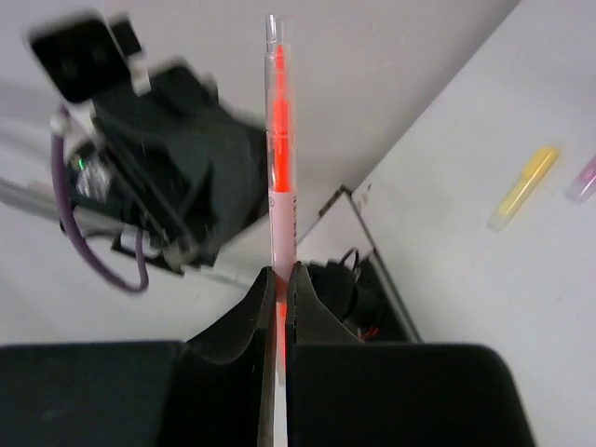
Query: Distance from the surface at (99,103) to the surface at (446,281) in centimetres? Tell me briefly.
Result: Close to 46.4 centimetres.
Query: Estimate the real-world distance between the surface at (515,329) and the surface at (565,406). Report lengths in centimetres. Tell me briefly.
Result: I'd say 8.5 centimetres.
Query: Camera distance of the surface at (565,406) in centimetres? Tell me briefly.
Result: The depth is 34.4 centimetres.
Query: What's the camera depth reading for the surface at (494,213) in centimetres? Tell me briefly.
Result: About 48.1 centimetres.
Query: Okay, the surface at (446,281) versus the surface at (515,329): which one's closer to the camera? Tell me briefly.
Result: The surface at (515,329) is closest.
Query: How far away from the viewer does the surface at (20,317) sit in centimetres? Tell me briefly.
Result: Approximately 92.5 centimetres.
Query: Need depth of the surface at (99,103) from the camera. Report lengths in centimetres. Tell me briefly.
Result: About 19.4 centimetres.
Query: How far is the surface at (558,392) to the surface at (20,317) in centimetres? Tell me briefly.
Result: Straight line: 112.3 centimetres.
